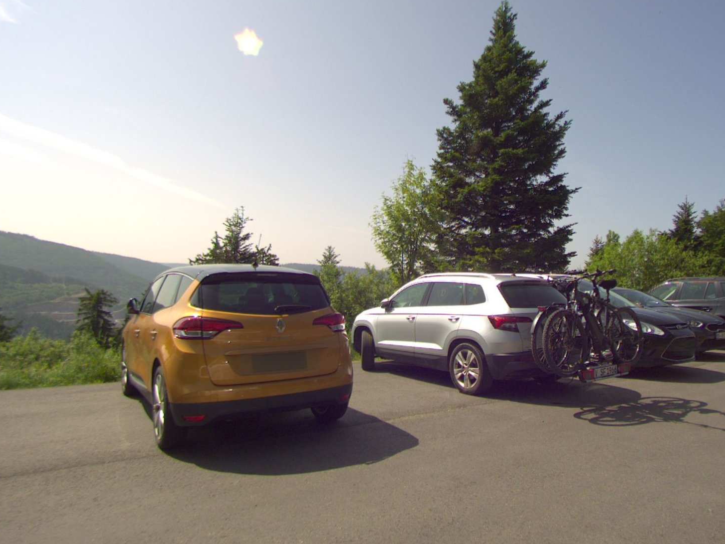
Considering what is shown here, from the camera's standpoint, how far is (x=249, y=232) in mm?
22655

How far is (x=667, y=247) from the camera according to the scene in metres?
33.0

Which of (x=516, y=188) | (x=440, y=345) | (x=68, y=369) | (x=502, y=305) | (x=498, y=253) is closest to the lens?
(x=502, y=305)

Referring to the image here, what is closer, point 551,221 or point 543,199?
point 543,199

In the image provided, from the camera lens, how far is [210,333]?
4.26 m

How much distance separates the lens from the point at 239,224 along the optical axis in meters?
22.4

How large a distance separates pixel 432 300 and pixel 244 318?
3.68 metres

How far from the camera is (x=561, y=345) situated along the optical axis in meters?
5.56

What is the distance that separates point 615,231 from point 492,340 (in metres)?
58.2

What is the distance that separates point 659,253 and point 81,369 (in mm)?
35115

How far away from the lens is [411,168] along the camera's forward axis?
40.9 feet

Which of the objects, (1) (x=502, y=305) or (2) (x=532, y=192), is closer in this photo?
(1) (x=502, y=305)

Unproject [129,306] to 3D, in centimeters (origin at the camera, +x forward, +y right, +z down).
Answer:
(613, -281, 40)

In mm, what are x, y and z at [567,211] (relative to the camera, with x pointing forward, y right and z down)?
(18667, 7900, -2230)

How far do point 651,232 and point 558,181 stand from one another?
2139 centimetres

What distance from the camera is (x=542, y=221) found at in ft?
58.2

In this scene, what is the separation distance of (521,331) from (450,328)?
1.08m

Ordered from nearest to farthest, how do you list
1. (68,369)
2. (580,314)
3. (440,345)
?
(580,314)
(440,345)
(68,369)

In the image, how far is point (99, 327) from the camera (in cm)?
872

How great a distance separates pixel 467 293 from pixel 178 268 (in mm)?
3780

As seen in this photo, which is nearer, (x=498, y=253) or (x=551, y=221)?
(x=498, y=253)

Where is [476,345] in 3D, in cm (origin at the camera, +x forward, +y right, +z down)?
(640, 150, 93)

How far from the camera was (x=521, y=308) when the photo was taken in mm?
6099
